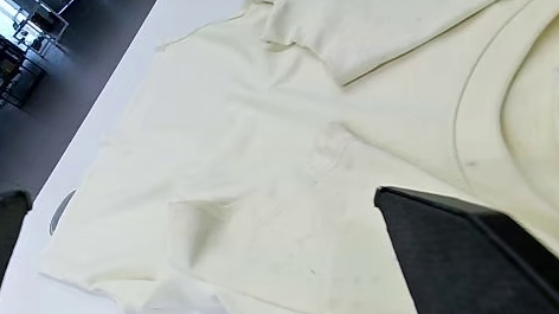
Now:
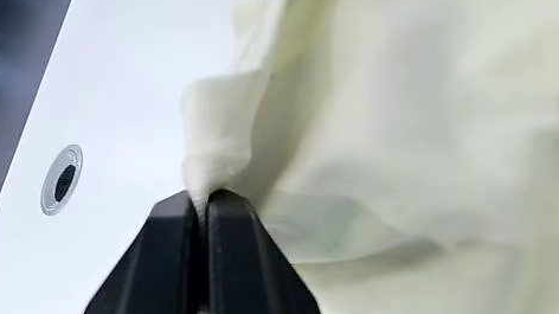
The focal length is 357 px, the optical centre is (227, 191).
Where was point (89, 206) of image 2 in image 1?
[82, 236]
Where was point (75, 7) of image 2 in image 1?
[119, 77]
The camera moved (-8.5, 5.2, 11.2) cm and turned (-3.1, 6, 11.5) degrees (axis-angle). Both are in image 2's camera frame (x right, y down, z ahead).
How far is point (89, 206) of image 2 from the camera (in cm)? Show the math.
In image 1: (82, 236)
Lens distortion: small
Corrected for the turn = (82, 236) rotated by (3.1, -6, -11.5) degrees = (49, 251)
Shift in y = 251 - 206 = 45 px
Pixels from centre = 251 - 191 = 60 px
Depth = (focal length · move down - pixels from centre · move ahead) / shift = (357 · 5.2 - 60 · 11.2) / 45 = (1856.4 - 672) / 45 = 1184.4 / 45 = 26.3 cm
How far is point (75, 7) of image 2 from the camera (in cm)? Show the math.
In image 1: (119, 77)
Lens distortion: small
Corrected for the turn = (119, 77) rotated by (3.1, -6, -11.5) degrees = (50, 79)
Shift in y = 79 - 7 = 72 px
Pixels from centre = 79 - 191 = -112 px
Depth = (focal length · move down - pixels from centre · move ahead) / shift = (357 · 5.2 - (-112) · 11.2) / 72 = (1856.4 - (-1254.4)) / 72 = 3110.8 / 72 = 43.2 cm
